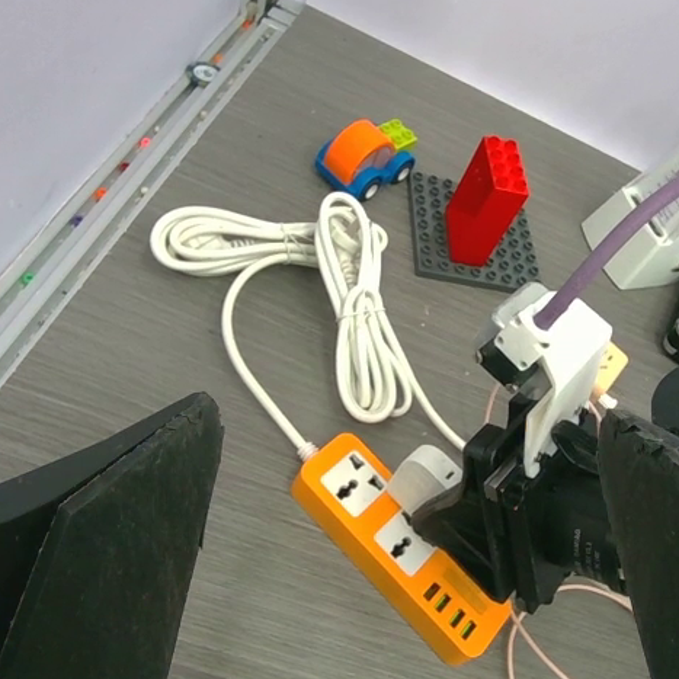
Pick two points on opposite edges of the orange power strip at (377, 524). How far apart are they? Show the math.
Real size ≈ 15.9 cm
Edge pixels: (314, 453), (487, 646)
Apparent size = √((487 - 314)² + (646 - 453)²) = 259 px
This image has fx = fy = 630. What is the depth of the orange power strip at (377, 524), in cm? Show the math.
Distance from the camera = focal length · real size / apparent size = 630 · 15.9 / 259 = 38.7 cm
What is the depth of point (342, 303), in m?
0.46
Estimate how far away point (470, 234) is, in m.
0.55
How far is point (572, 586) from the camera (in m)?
0.45
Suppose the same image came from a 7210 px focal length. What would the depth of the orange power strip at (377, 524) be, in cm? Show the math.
Distance from the camera = focal length · real size / apparent size = 7210 · 15.9 / 259 = 442.6 cm
